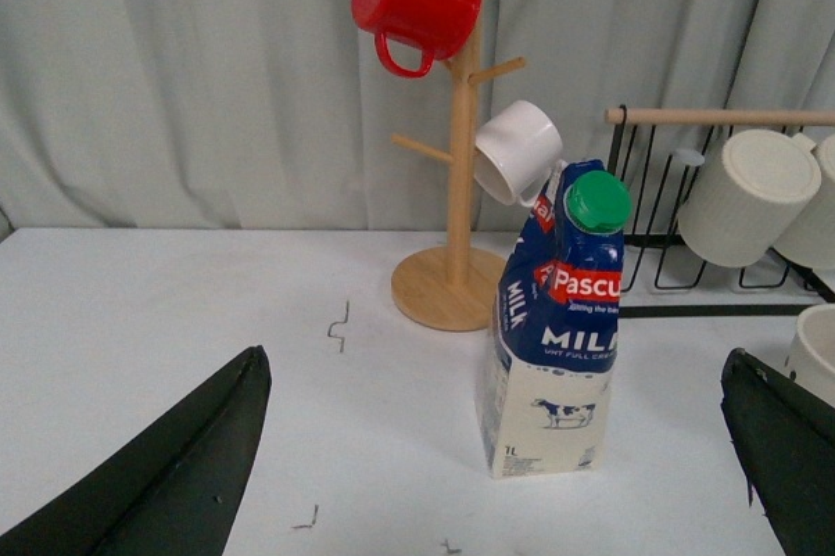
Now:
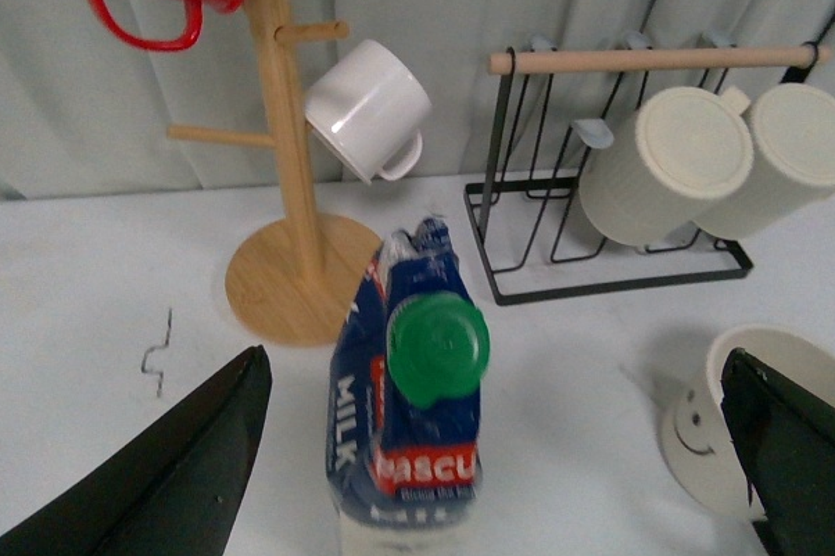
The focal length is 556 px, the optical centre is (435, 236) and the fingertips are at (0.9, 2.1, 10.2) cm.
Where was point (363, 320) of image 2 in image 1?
[527, 248]
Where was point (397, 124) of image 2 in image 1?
[539, 155]
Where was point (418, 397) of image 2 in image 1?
[590, 221]
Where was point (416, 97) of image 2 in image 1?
[553, 137]
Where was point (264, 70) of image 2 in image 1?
[456, 104]
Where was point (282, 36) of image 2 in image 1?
[473, 79]
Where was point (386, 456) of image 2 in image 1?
[563, 270]
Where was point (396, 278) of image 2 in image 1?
[567, 174]
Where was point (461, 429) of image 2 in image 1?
[612, 260]
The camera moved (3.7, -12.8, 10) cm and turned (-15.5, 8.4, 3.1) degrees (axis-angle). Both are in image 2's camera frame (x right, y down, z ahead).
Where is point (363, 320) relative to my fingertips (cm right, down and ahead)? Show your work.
Same point in image 1: (527, 248)
Lens distortion: small
With the camera's turn undone = (527, 248) rotated by (15.5, -8.4, -3.1) degrees = (442, 92)
Shift in y = 92 - 320 = -228 px
Pixels from centre = 92 - 236 = -144 px
Depth = (focal length · move down - pixels from centre · move ahead) / shift = (556 · (-12.8) - (-144) · 10) / (-228) = (-7116.8 - (-1440)) / (-228) = -5676.8 / (-228) = 24.9 cm
Right of the camera = (x - centre x) · depth / focal length = (363 - 435) · 24.9 / 556 = -3.2 cm
Down from the camera = (y - centre y) · depth / focal length = (320 - 236) · 24.9 / 556 = 3.8 cm
Offset = (right, down, depth) - fingertips = (-3.2, 3.8, 24.9) - (0.9, 2.1, 10.2) = (-4.1, 1.7, 14.7) cm
Is that point where the fingertips would close? no
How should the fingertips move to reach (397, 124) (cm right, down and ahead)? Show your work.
Same point in image 1: (539, 155)
Lens distortion: small
With the camera's turn undone = (539, 155) rotated by (15.5, -8.4, -3.1) degrees = (452, -10)
Shift in y = -10 - 124 = -134 px
Pixels from centre = -10 - 236 = -246 px
Depth = (focal length · move down - pixels from centre · move ahead) / shift = (556 · (-12.8) - (-246) · 10) / (-134) = (-7116.8 - (-2460)) / (-134) = -4656.8 / (-134) = 34.8 cm
Right of the camera = (x - centre x) · depth / focal length = (397 - 435) · 34.8 / 556 = -2.4 cm
Down from the camera = (y - centre y) · depth / focal length = (124 - 236) · 34.8 / 556 = -7.0 cm
Offset = (right, down, depth) - fingertips = (-2.4, -7.0, 34.8) - (0.9, 2.1, 10.2) = (-3.3, -9.1, 24.6) cm
Is that point where the fingertips would close? no
